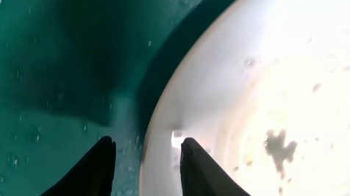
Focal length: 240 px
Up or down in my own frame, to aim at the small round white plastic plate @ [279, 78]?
In image space, the end effector points at the small round white plastic plate @ [279, 78] after moving up.
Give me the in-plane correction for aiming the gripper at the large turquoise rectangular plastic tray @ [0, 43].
Before approaching the large turquoise rectangular plastic tray @ [0, 43], the arm must first move 58mm to the left and 39mm up.
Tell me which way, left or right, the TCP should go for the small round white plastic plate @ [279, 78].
In this image, the small round white plastic plate @ [279, 78] sits on the gripper's right.
